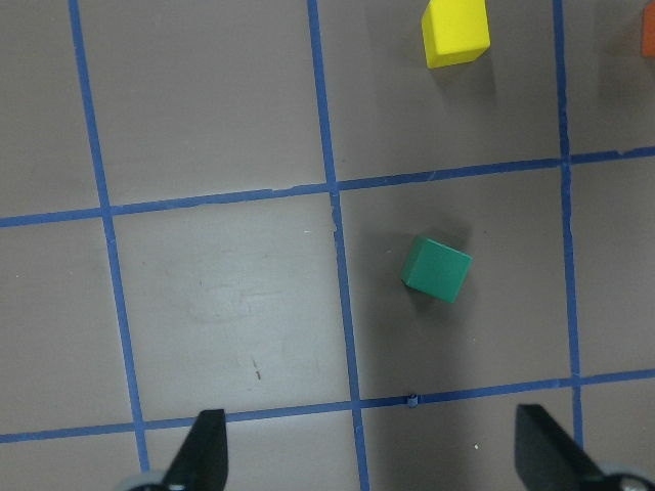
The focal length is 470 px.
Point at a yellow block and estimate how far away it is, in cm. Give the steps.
Location: (453, 25)
Endpoints: (422, 35), (487, 27)
Size in pixels = √((487 - 422)² + (35 - 27)²) = 65 px
Real size ≈ 6.0 cm
Depth = focal length × real size / size in pixels = 470 × 6.0 / 65 = 43.4 cm
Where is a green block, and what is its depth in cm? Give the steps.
Location: (435, 268)
Endpoints: (408, 258), (463, 280)
Size in pixels = √((463 - 408)² + (280 - 258)²) = 59 px
Real size ≈ 5.7 cm
Depth = focal length × real size / size in pixels = 470 × 5.7 / 59 = 45.4 cm
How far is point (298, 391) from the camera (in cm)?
51.6
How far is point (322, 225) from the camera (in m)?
0.496
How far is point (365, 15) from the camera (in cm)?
47.3
